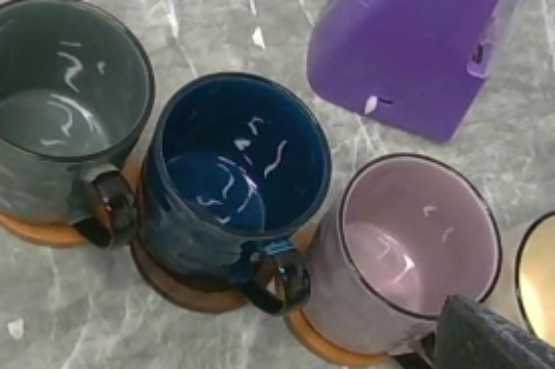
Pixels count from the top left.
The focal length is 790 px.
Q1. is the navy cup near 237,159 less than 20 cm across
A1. yes

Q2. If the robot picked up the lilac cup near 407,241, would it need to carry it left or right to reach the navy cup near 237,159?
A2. left

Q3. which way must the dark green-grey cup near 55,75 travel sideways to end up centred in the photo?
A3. right

